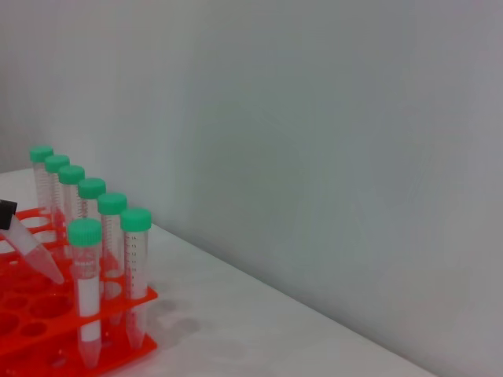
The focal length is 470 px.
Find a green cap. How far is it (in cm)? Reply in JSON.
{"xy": [84, 231], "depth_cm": 31.4}
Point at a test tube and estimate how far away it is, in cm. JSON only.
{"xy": [135, 219], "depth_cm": 33.7}
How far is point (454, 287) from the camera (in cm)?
37.3
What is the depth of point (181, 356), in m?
0.392
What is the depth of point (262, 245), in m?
0.499
